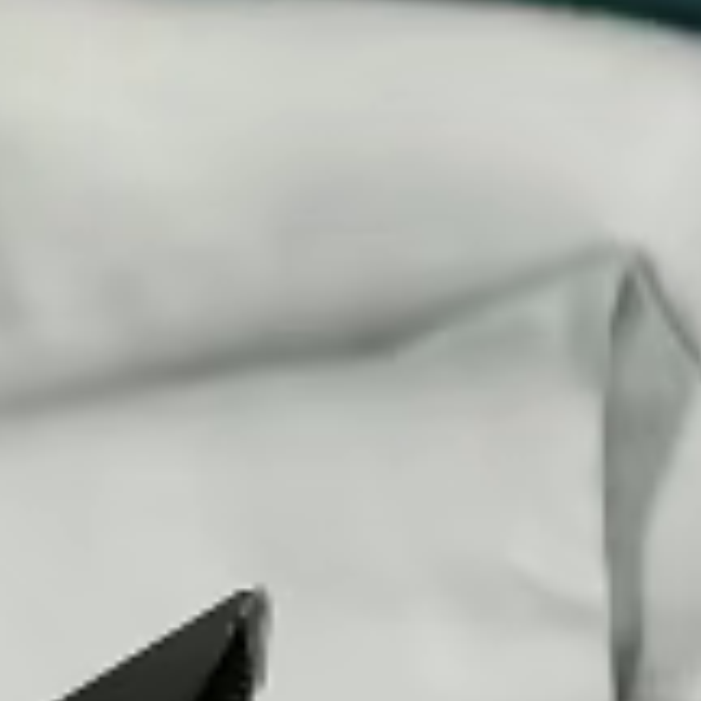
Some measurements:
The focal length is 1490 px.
1. Could you work out the distance between the surface at column 22, row 107 and the surface at column 197, row 626?
A: 23.3 cm B: 5.9 cm C: 11.7 cm D: 46.3 cm
C
2. Determine the distance from the surface at column 9, row 113 to the surface at column 587, row 671.
A: 13.0 cm B: 6.8 cm C: 25.0 cm
A
3. If I'm looking through this camera, how far away is the surface at column 197, row 626?
A: 8.8 cm B: 49.5 cm C: 27.8 cm D: 15.6 cm
D
